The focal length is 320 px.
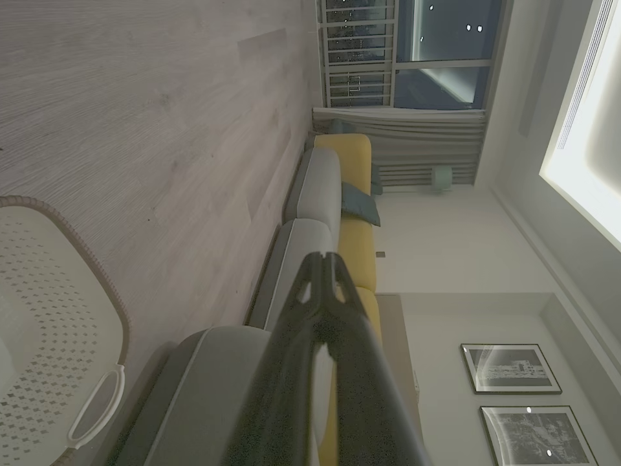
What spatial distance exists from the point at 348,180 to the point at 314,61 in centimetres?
153.9

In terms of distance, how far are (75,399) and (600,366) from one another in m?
3.24

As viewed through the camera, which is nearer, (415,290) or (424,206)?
(415,290)

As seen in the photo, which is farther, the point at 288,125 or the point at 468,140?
the point at 468,140

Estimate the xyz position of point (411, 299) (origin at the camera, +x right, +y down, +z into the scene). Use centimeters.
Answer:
(93.1, 61.9, 287.6)

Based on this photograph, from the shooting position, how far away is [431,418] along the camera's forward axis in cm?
228.9

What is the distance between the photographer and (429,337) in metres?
2.82

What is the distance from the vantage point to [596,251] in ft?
8.93

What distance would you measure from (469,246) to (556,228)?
3.284ft

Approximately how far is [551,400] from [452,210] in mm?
2270

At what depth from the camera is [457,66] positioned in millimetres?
3917

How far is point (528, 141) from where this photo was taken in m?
3.70

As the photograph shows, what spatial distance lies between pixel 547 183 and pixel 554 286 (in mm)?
1271

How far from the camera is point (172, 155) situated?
910 mm

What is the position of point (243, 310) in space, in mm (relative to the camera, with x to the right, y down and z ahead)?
(-304, 352, 1459)

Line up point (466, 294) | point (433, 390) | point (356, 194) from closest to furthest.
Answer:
1. point (433, 390)
2. point (466, 294)
3. point (356, 194)

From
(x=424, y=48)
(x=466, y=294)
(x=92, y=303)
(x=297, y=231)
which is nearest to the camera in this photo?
(x=92, y=303)

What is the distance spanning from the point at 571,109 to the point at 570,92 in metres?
0.16

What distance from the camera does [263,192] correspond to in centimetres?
181.5

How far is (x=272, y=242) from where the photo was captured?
1.96m

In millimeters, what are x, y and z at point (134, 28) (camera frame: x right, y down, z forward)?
(-417, -482, 736)

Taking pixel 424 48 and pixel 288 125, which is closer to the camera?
pixel 288 125

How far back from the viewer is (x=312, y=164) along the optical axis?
2731 millimetres
